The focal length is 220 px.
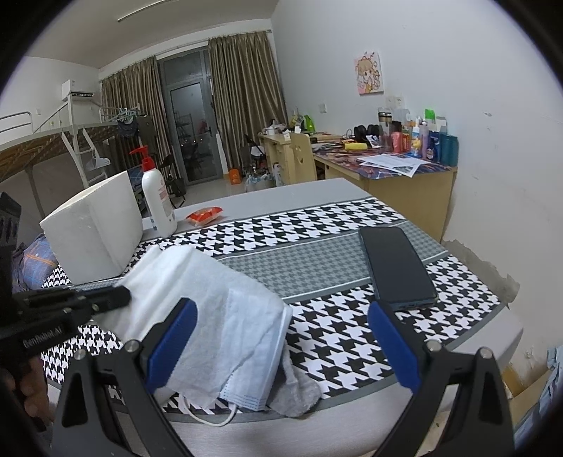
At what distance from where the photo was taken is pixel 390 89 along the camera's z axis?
0.95 metres

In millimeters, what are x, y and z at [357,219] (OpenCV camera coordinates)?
(140, -37, 381)

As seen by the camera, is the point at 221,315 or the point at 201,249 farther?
the point at 201,249

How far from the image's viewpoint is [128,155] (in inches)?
119.12

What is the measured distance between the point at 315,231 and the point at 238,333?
0.820 ft

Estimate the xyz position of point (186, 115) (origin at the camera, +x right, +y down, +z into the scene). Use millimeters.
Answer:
(-1723, -2248, 3168)

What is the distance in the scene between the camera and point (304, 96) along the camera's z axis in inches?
91.62

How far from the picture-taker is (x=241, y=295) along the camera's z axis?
157 millimetres

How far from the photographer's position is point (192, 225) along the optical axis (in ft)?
1.47

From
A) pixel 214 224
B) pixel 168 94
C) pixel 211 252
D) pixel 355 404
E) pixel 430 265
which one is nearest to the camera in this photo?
pixel 355 404

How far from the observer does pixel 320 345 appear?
185 mm

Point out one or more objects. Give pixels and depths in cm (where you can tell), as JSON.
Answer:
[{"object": "light blue face mask", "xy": [253, 394], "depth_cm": 12.8}, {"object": "cloth", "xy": [211, 309], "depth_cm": 15.0}, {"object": "dark phone", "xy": [393, 267], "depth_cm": 24.1}, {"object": "red packet", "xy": [204, 214], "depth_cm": 42.6}, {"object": "white pump bottle", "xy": [158, 200], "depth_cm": 37.9}, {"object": "white foam block", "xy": [95, 225]}]

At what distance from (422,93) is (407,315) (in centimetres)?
115.9

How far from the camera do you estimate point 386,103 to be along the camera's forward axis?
104.5 cm

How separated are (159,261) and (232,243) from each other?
19.4cm

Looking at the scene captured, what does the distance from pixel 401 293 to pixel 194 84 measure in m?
4.27

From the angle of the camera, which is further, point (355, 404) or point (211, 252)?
point (211, 252)

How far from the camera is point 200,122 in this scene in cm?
329.9
